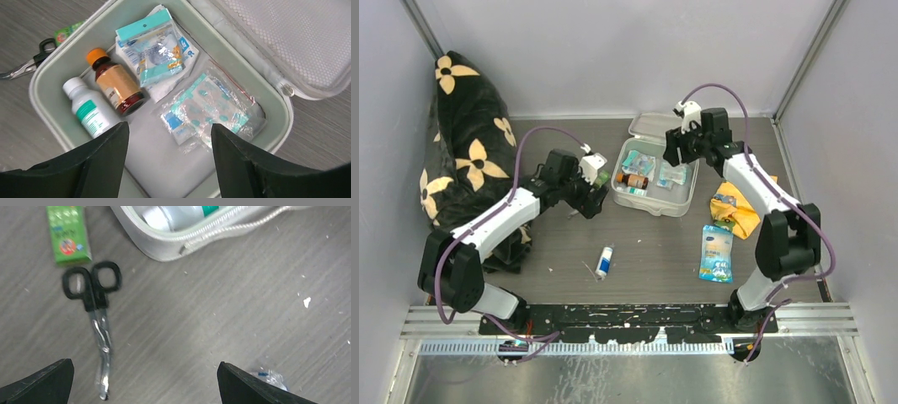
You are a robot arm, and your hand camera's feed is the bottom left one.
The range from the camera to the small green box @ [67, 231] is 0.238 meters.
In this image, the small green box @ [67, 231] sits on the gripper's left.
